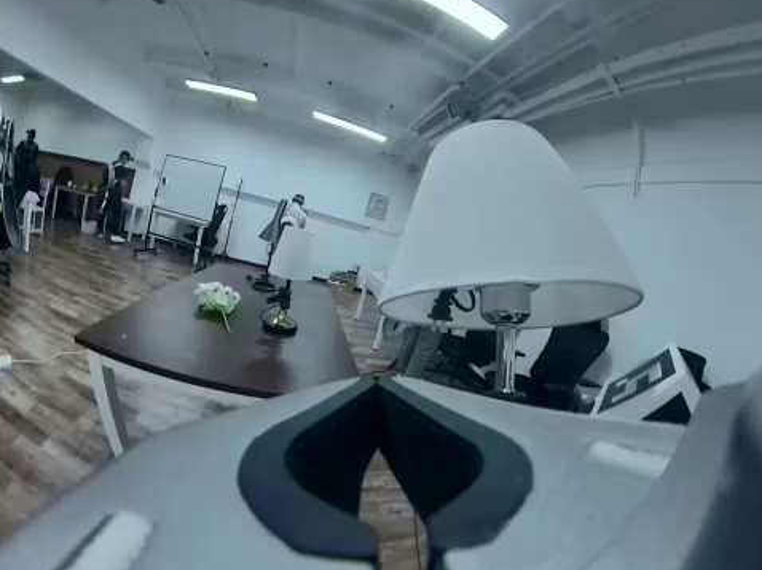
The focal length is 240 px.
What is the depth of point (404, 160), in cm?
473.2
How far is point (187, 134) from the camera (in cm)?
364.7
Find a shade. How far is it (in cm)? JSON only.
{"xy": [294, 255], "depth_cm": 77.3}
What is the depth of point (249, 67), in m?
2.92
